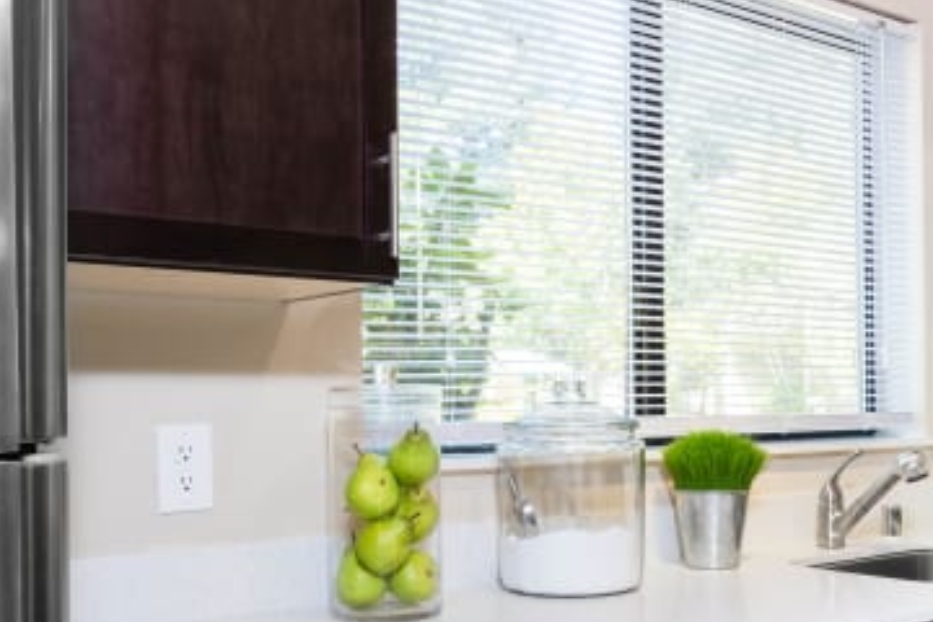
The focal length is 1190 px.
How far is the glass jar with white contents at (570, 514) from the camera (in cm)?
198.9
